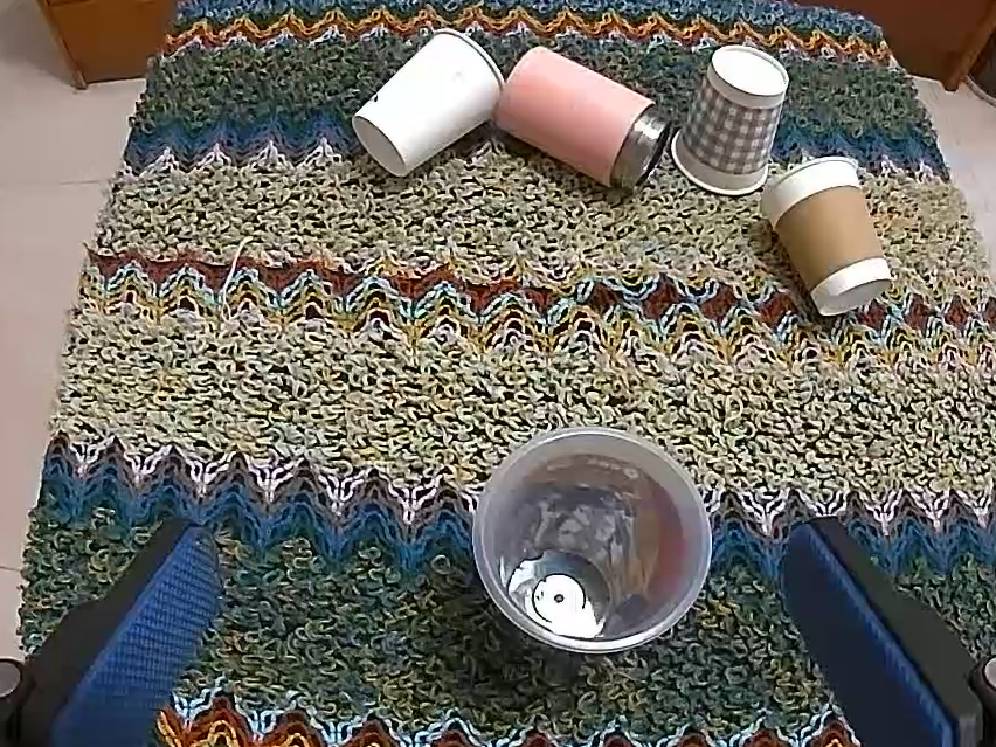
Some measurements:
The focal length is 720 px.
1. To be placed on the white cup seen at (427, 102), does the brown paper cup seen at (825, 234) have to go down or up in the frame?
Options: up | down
up
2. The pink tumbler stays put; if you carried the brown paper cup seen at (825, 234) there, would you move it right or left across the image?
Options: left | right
left
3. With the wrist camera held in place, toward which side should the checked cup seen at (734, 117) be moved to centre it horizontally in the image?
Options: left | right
left
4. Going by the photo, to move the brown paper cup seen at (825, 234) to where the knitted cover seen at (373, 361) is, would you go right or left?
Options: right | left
left
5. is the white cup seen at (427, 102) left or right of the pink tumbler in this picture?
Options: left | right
left
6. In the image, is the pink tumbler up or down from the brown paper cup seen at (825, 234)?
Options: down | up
up
